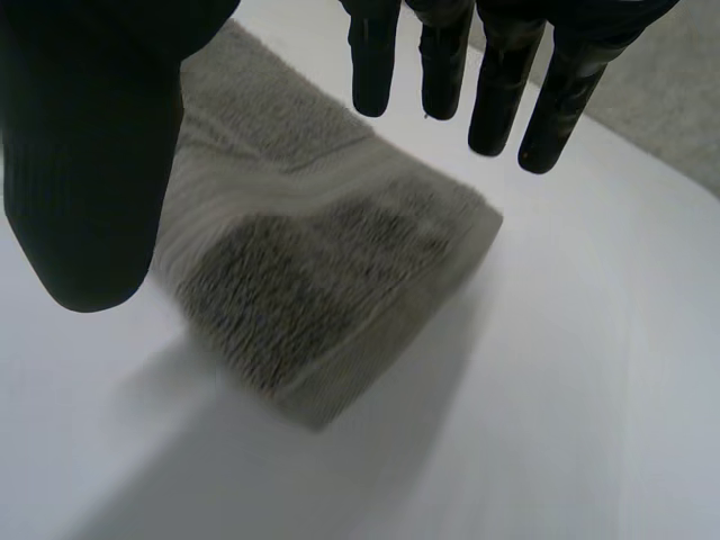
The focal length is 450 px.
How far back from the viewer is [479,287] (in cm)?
33.9

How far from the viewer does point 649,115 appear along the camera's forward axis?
55.5 cm

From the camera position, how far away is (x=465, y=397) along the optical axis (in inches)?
11.04

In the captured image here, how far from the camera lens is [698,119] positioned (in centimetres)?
53.5

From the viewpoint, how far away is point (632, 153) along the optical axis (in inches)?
21.63

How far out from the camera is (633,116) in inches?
22.21

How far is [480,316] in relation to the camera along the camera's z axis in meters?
0.323

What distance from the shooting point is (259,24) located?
19.14 inches

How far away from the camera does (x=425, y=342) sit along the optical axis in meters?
0.296
